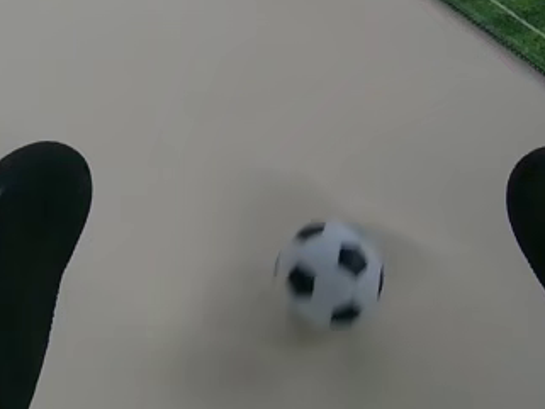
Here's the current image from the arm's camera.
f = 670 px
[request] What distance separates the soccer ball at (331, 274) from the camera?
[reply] 13.9 cm
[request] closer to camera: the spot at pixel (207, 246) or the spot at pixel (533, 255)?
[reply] The spot at pixel (533, 255)
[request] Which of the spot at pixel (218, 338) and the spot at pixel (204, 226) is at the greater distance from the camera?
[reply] The spot at pixel (204, 226)
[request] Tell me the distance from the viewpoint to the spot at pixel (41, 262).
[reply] 8.6 cm
